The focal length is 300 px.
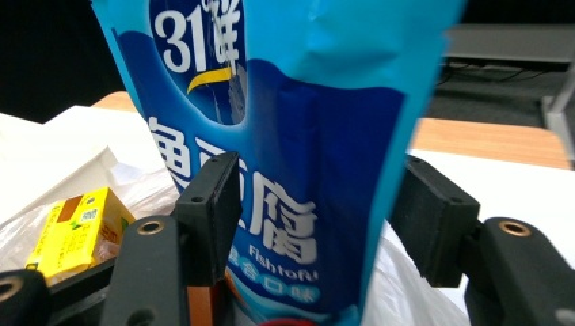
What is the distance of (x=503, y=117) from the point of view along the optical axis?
137.1 cm

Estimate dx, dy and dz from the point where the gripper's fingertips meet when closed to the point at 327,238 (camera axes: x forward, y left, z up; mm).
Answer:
(5, -7, -23)

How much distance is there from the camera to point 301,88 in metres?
0.085

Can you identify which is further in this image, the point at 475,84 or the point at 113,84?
the point at 475,84

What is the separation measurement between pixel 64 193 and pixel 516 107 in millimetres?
1755

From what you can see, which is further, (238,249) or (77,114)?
(77,114)

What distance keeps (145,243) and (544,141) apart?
439 millimetres

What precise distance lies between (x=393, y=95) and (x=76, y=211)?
0.208 metres

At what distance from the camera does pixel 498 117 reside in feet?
4.517

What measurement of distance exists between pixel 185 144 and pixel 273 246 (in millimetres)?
69

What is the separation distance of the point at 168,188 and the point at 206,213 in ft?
0.632

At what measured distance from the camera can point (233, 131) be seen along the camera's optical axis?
0.394 feet

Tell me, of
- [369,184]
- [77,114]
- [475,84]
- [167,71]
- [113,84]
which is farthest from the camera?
[475,84]

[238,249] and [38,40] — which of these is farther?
[38,40]

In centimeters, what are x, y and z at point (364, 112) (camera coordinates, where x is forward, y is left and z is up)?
(8.1, -2.1, 1.4)

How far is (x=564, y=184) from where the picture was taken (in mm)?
278

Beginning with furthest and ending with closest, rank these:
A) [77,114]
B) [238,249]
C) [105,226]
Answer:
[77,114] → [105,226] → [238,249]

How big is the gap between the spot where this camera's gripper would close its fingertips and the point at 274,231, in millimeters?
31

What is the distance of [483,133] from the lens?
36.9cm

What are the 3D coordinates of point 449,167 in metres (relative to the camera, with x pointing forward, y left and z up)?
(0.316, -0.175, -0.005)

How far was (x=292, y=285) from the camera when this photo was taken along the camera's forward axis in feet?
0.465

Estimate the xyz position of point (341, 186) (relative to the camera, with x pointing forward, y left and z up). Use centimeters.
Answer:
(9.9, -1.8, -0.8)

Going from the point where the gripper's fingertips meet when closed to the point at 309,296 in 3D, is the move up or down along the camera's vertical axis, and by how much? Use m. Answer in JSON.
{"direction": "down", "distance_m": 0.058}

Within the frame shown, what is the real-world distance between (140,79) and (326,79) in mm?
105

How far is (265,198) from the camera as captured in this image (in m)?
0.111

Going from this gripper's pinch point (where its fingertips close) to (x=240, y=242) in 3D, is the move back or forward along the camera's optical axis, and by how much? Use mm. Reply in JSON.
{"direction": "forward", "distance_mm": 37}

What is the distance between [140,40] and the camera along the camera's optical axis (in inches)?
5.09
